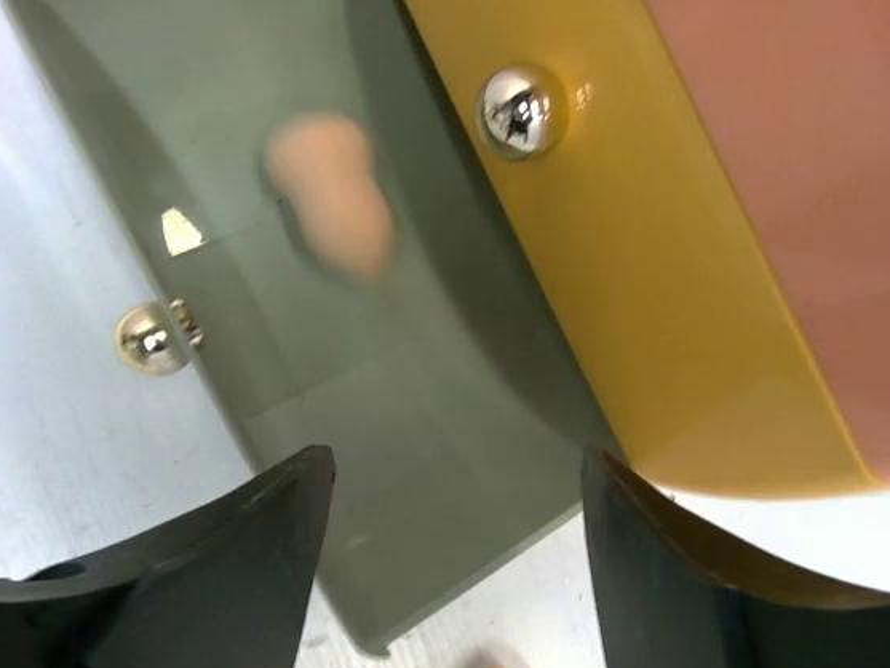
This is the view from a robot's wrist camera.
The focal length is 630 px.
If something struck the yellow drawer located at <628, 219> on its right as seen in the photo, would the yellow drawer located at <628, 219> move toward the edge or the middle of the frame? -> The middle
To close the horizontal gap between the tan egg-shaped sponge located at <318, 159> and the gripper by moving only the gripper, should it be shifted left or right? -> Left
If arms enter from the left and right edges of the photo and the nearer arm always does the grasp, should the left arm take the yellow drawer located at <628, 219>? -> No
